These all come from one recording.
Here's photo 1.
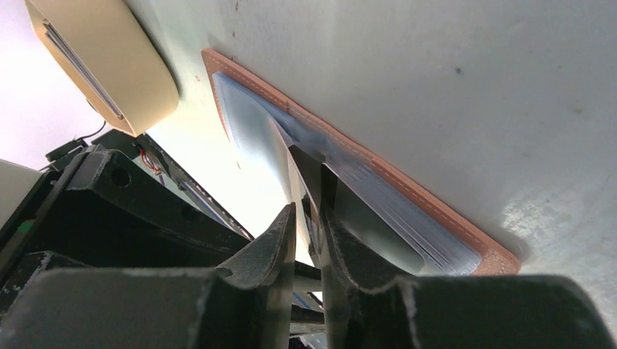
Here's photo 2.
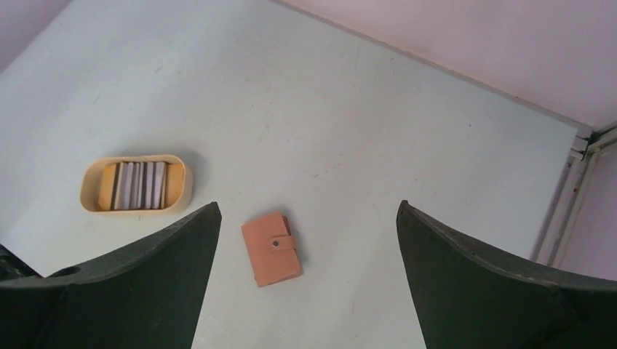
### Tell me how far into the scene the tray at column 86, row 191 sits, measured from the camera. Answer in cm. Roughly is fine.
It's about 55cm away.

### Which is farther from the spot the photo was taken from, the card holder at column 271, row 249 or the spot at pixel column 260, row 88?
Looks like the spot at pixel column 260, row 88.

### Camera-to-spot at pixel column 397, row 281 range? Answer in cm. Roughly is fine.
50cm or so.

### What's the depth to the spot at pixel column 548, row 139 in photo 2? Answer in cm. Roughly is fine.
Estimated at 56cm.

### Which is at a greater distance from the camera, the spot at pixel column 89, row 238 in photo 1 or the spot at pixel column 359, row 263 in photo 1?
The spot at pixel column 89, row 238 in photo 1 is further.

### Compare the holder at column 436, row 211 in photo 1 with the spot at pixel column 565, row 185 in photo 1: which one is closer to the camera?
The spot at pixel column 565, row 185 in photo 1 is closer to the camera.

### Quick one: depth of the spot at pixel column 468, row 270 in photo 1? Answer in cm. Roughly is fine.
11cm from the camera.

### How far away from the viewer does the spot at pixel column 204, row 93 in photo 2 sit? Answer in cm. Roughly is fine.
Around 64cm.

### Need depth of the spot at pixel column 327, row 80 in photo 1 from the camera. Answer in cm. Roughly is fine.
Around 11cm.

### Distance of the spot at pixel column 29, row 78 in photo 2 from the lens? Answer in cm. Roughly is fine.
Approximately 68cm.

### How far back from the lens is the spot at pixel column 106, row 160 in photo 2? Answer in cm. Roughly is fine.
Maybe 56cm.

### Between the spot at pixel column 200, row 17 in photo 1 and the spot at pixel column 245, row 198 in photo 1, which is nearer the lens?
Going with the spot at pixel column 200, row 17 in photo 1.

